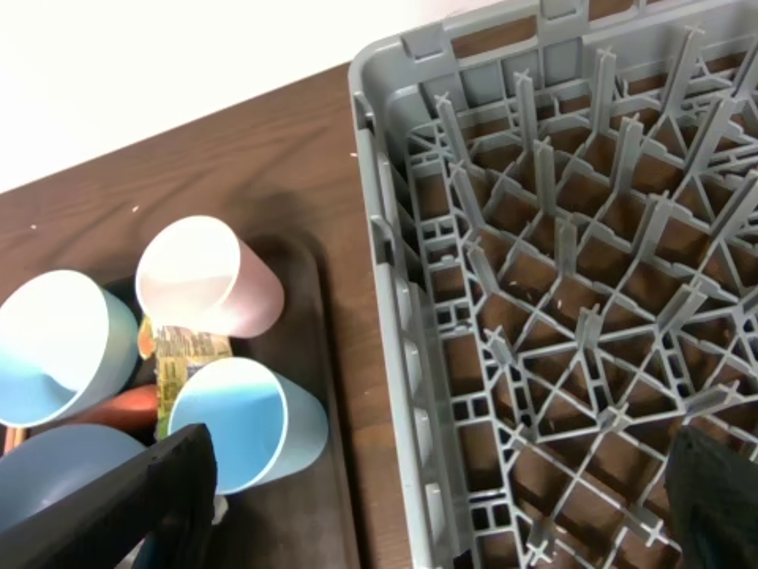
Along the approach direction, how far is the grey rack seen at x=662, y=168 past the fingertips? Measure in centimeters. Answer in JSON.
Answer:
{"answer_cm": 29.8}
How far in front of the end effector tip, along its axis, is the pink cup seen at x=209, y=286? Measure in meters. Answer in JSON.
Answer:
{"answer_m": 0.272}
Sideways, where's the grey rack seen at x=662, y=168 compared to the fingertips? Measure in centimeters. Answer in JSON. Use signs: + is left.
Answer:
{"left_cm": -15.2}
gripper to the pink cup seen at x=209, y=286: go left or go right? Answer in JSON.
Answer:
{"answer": "left"}
